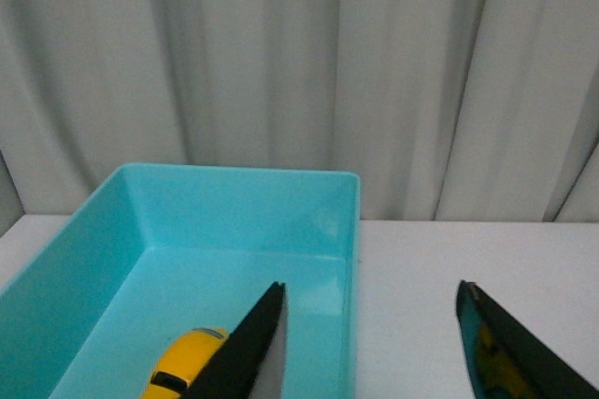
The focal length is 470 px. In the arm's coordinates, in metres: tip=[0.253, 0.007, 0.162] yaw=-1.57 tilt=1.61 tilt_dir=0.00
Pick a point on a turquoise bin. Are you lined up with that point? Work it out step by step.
Turquoise bin: at (173, 249)
Going straight down, the gripper lands: below the image
Offset right in the image ≈ -0.164 m
Offset up in the image ≈ 0.339 m
Image right, in the arm's axes = (cos(yaw), sin(yaw)) = (cos(-1.57), sin(-1.57)) = (0.001, -1.000)
Image up, in the arm's axes = (-sin(yaw), cos(yaw)) = (1.000, 0.001)
Move = offset right × image right + offset up × image up = -0.164 × (0.001, -1.000) + 0.339 × (1.000, 0.001) = (0.339, 0.164) m
New position = tip + move = (0.253, 0.007) + (0.339, 0.164) = (0.592, 0.171) m
Length of the move = √(0.339² + 0.164²) = 0.377 m
Lined up (within 0.02 m)? 0.377 ≥ 0.02, so no
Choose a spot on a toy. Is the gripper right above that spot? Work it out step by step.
Toy: at (188, 355)
Going straight down, the gripper lands: below the image
Offset right in the image ≈ -0.101 m
Offset up in the image ≈ 0.163 m
Image right, in the arm's axes = (cos(yaw), sin(yaw)) = (cos(-1.57), sin(-1.57)) = (0.001, -1.000)
Image up, in the arm's axes = (-sin(yaw), cos(yaw)) = (1.000, 0.001)
Move = offset right × image right + offset up × image up = -0.101 × (0.001, -1.000) + 0.163 × (1.000, 0.001) = (0.163, 0.101) m
New position = tip + move = (0.253, 0.007) + (0.163, 0.101) = (0.416, 0.108) m
Length of the move = √(0.163² + 0.101²) = 0.192 m
Lined up (within 0.02 m)? 0.192 ≥ 0.02, so no
